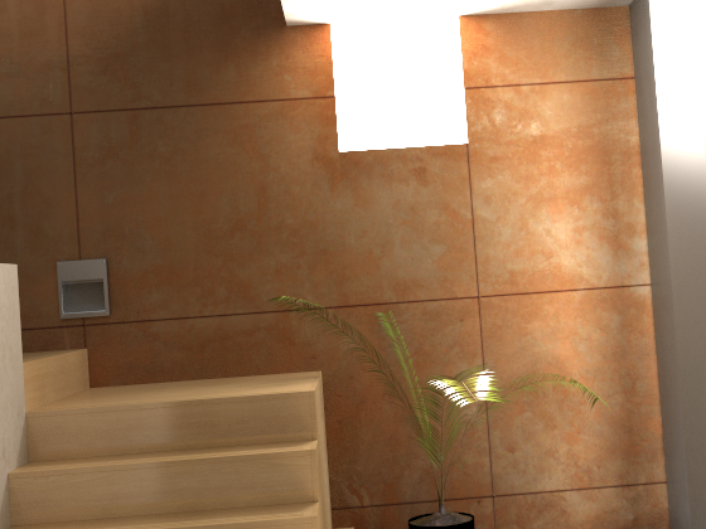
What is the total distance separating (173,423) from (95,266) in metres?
1.26

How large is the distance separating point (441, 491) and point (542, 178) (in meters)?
1.51

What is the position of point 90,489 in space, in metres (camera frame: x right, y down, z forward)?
(-0.90, 0.77, 3.88)

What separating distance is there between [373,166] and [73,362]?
5.21ft

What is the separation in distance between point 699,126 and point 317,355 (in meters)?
2.03

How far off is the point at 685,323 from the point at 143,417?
207cm

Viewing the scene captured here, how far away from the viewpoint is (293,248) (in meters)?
5.15

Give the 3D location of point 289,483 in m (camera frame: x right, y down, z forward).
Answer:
(-0.22, 0.75, 3.88)

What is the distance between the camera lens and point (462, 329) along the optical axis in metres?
5.14

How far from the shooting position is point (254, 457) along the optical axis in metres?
3.88

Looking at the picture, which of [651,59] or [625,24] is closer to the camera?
[651,59]

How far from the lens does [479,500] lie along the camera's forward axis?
5.13 meters

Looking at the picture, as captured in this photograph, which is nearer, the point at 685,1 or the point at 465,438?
the point at 685,1

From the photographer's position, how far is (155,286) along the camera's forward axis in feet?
16.9

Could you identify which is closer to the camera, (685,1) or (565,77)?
(685,1)

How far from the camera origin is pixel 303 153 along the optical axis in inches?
203

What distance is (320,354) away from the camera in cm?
514

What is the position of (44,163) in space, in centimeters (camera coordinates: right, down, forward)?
(-140, -46, 516)

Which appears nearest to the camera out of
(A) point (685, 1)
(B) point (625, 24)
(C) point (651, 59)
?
(A) point (685, 1)

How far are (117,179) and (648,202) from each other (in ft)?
7.98

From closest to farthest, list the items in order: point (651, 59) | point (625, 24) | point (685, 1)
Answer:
point (685, 1)
point (651, 59)
point (625, 24)

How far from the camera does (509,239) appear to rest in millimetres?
5155

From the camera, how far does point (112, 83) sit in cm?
516
